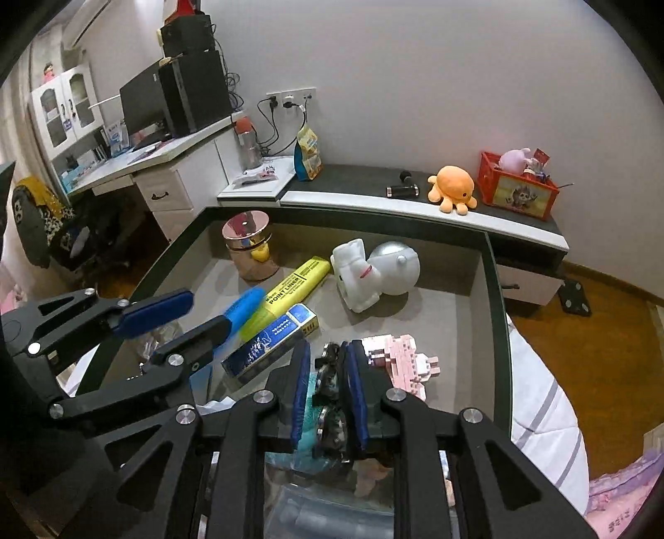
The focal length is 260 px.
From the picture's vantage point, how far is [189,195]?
0.83 meters

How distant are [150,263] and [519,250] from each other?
2035mm

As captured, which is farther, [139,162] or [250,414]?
[139,162]

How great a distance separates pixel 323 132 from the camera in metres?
1.01

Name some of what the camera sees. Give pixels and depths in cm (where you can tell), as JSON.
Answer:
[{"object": "clip", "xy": [330, 389], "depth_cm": 10.6}, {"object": "striped white sheet", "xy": [543, 418]}]

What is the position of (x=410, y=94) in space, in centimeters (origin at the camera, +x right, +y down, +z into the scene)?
(33.2, -75.1, 76.8)

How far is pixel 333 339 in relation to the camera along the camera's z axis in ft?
0.62

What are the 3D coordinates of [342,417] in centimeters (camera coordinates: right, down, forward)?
(0.6, 5.5, 9.6)

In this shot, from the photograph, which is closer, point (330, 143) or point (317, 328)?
point (317, 328)

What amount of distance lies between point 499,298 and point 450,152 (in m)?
1.04

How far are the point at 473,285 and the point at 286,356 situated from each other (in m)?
0.16

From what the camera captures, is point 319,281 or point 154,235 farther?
point 154,235

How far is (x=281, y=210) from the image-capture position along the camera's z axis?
223 millimetres

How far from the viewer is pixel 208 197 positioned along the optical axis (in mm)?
933

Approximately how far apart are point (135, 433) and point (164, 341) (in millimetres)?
148

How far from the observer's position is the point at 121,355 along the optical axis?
0.505 feet

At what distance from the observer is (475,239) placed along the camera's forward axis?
180mm

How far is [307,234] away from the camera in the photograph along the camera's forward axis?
227mm
